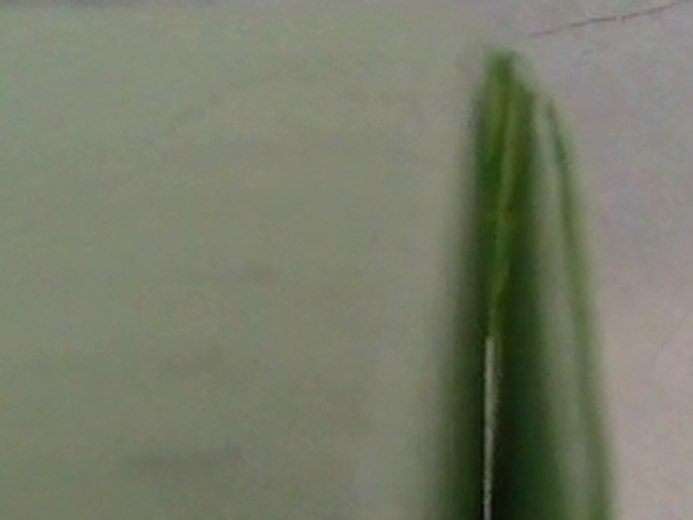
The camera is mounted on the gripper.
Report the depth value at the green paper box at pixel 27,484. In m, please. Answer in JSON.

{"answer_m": 0.115}

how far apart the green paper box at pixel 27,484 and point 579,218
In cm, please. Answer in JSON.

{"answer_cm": 7.0}

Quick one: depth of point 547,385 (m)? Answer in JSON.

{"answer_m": 0.126}

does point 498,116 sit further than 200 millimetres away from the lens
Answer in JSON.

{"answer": false}

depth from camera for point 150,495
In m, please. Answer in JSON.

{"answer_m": 0.114}

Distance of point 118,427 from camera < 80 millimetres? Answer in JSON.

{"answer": false}

